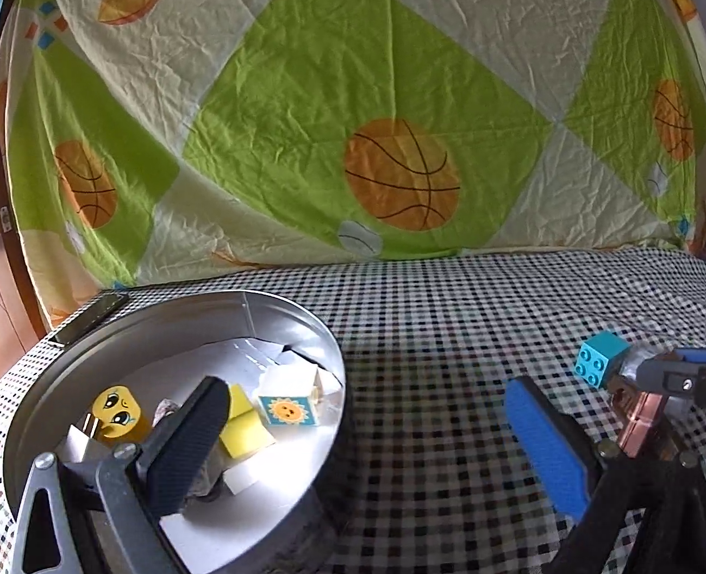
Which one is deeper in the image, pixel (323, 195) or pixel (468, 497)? Pixel (323, 195).
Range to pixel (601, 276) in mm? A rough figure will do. Approximately 378 mm.
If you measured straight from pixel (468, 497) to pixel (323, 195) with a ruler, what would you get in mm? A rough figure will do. Approximately 385 mm.
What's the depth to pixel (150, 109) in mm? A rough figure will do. Approximately 366 mm.
